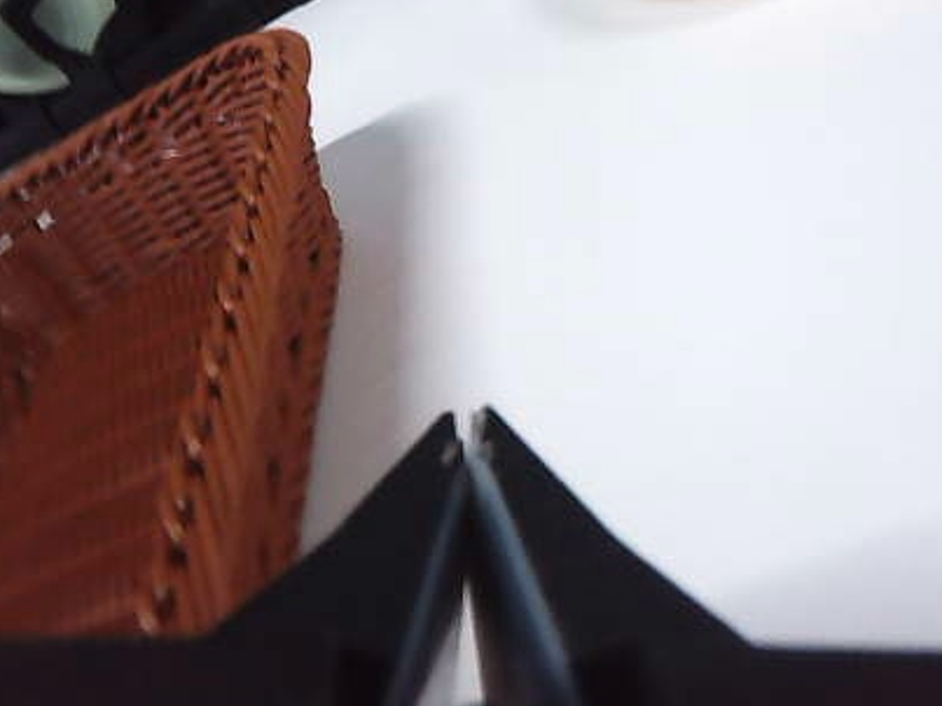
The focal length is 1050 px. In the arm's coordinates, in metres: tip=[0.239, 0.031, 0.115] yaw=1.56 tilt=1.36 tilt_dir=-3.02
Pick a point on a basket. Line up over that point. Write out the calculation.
Basket: pixel (54, 443)
Going straight down, the gripper lands: below the picture
Error right in the picture ~ -0.215 m
Error up in the picture ~ 0.175 m
Picture right, in the arm's axes = (cos(yaw), sin(yaw)) = (cos(1.56), sin(1.56)) = (0.011, 1.000)
Picture up, in the arm's axes = (-sin(yaw), cos(yaw)) = (-1.000, 0.011)
Move = error right * picture right + error up * picture up = -0.215 * (0.011, 1.000) + 0.175 * (-1.000, 0.011) = (-0.177, -0.213) m
Target = tip + move = (0.239, 0.031) + (-0.177, -0.213) = (0.062, -0.182) m
Length of the move = sqrt((-0.177)**2 + (-0.213)**2) = 0.277 m
Lined up to begin with (within 0.02 m)? 0.277 >= 0.02, so no
